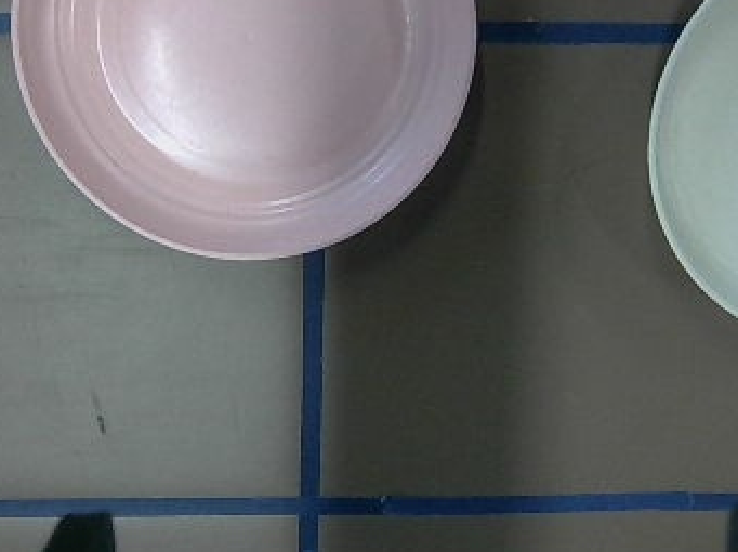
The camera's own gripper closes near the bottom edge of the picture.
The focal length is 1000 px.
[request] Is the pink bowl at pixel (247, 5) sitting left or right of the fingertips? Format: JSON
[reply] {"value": "left"}
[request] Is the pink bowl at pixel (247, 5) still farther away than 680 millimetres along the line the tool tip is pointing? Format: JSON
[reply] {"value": false}
